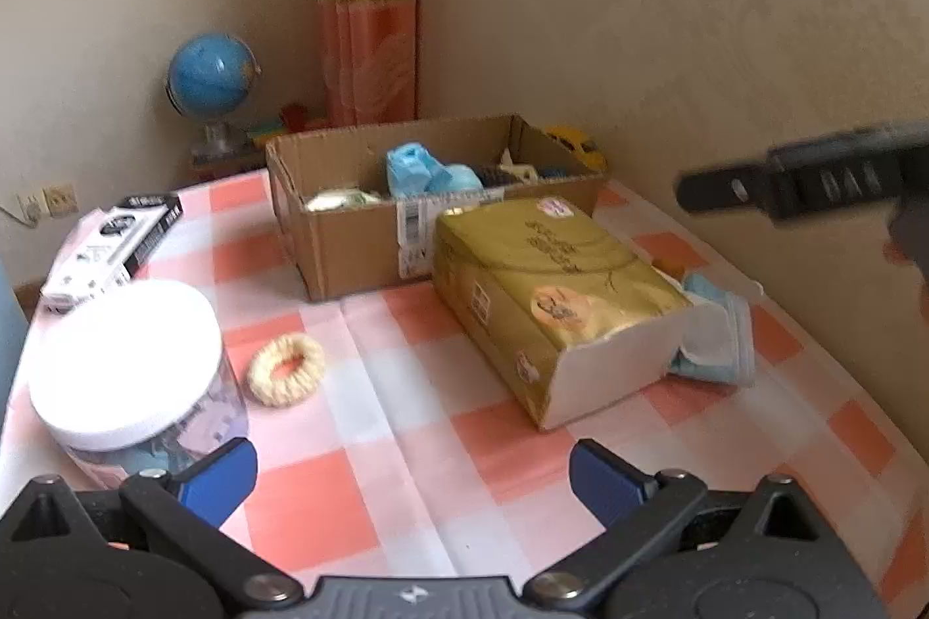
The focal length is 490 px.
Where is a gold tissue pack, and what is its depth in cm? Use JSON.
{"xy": [557, 294], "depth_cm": 23.2}
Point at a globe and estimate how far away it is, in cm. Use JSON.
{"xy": [212, 77], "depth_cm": 88.6}
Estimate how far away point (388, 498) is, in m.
0.216
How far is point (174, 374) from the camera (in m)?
0.182
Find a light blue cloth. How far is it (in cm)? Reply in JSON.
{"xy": [741, 337], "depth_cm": 25.6}
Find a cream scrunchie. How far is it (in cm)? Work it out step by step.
Location: (286, 369)
Endpoints: (250, 388), (324, 351)
Span in the image = sqrt((324 - 250)**2 + (388 - 351)**2) = 83 px
Real span ~ 4.6 cm
Distance from the camera = focal length * real span / span in the image = 490 * 4.6 / 83 = 27.2 cm
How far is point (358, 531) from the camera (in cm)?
20.3
